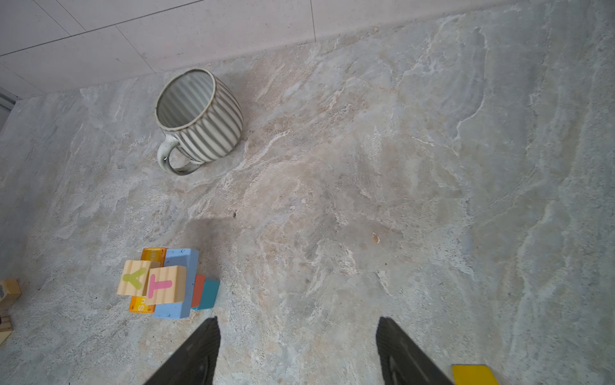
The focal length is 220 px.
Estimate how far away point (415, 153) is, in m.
0.259
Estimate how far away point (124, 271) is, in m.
0.206
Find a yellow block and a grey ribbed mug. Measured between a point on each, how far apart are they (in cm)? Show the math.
Yellow block: at (152, 254), depth ≈ 22.3 cm
Grey ribbed mug: at (199, 118), depth ≈ 24.4 cm
Difference across the image ≈ 14.5 cm
Depth difference = 24.4 - 22.3 = 2.1 cm
Straight-line distance = √(difference across the image² + depth difference²) = √(14.5² + 2.1²) = 14.7 cm
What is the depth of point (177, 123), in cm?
28.5
